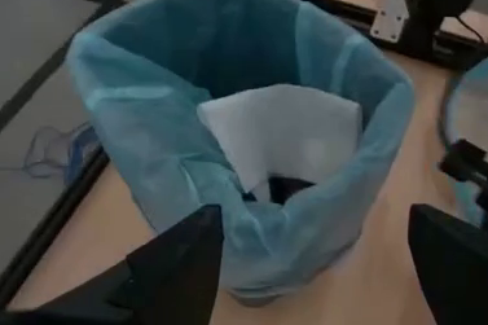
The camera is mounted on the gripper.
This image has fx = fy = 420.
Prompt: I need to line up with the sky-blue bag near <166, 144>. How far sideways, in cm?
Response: Left 8.6cm.

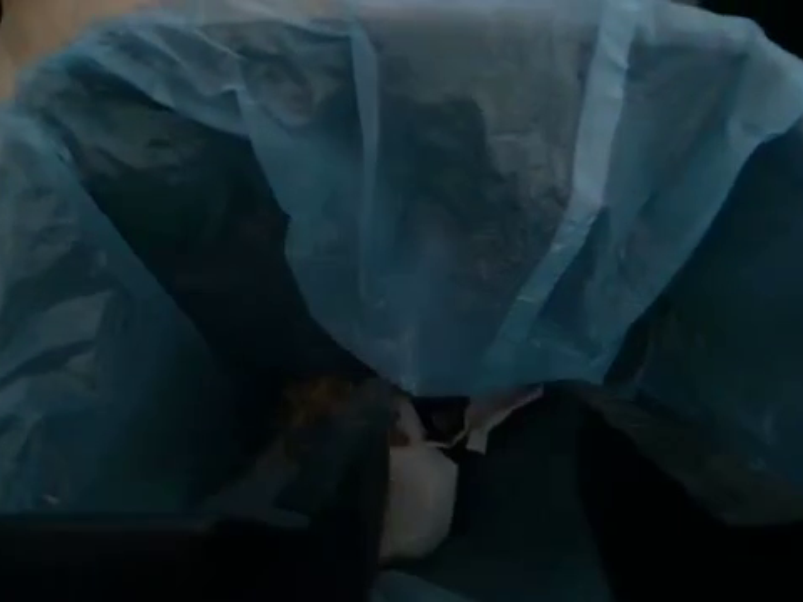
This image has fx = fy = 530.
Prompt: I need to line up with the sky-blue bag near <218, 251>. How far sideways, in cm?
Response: Left 7.3cm.

